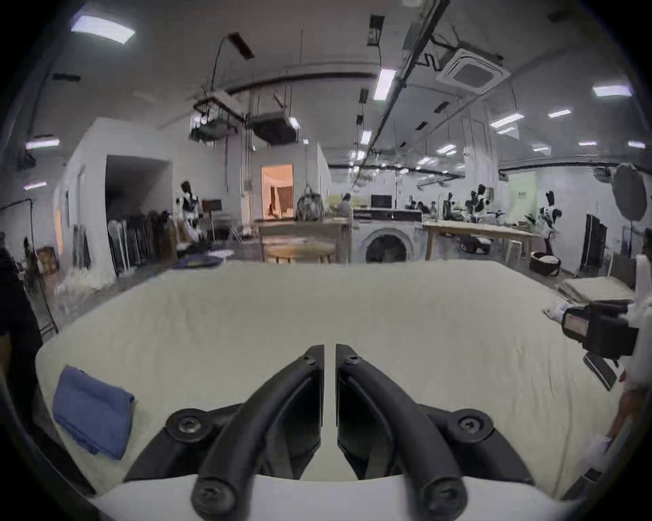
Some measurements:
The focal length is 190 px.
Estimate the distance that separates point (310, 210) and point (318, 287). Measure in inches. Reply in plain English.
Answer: Roughly 44.0 inches in a straight line.
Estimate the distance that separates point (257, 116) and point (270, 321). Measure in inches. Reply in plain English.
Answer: Roughly 230.6 inches in a straight line.
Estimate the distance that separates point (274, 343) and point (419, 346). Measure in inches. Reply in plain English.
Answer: Roughly 13.2 inches in a straight line.
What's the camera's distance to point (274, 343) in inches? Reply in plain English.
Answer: Looks like 16.1 inches.
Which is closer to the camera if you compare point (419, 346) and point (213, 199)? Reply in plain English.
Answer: Point (419, 346) is closer.
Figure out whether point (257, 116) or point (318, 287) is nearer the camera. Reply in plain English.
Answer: Point (318, 287) sits closer.
